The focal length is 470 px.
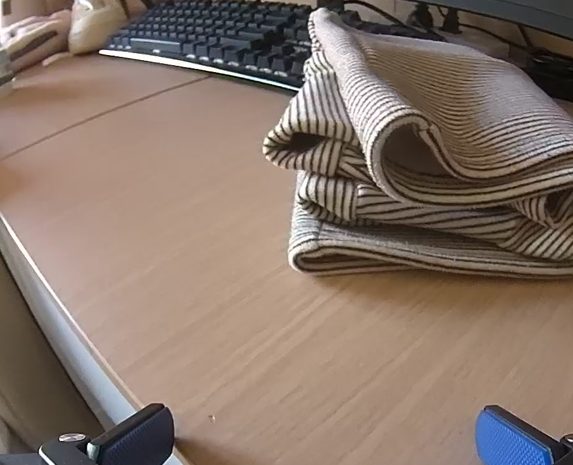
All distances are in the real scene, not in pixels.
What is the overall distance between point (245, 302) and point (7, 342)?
363 millimetres

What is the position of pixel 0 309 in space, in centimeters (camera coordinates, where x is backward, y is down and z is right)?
(-40.1, 6.6, -28.7)

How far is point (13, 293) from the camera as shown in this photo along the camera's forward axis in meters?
0.406

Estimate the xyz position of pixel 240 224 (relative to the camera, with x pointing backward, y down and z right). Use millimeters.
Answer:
(-251, -5, -25)

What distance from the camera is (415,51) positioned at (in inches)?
9.91

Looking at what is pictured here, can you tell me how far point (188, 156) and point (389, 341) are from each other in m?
0.203

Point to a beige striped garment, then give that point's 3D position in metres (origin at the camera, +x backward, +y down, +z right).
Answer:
(455, 162), at (-0.179, -0.029, 0.067)

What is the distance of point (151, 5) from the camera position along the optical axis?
2.267ft

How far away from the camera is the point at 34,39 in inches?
24.75

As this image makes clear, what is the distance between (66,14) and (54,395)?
2.058ft

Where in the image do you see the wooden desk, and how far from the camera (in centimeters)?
(208, 282), 21.4 centimeters

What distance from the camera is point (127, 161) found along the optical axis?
0.323m

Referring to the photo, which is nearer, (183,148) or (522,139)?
(522,139)

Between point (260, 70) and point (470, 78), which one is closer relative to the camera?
point (470, 78)

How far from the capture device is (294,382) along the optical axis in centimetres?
16.7

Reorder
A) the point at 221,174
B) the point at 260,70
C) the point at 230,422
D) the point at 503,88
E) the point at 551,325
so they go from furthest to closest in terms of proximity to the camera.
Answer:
the point at 260,70, the point at 221,174, the point at 503,88, the point at 551,325, the point at 230,422

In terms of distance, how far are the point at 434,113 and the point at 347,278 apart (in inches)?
3.40

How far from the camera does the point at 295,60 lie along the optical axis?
0.403 meters

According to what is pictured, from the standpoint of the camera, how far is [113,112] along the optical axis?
0.412 metres
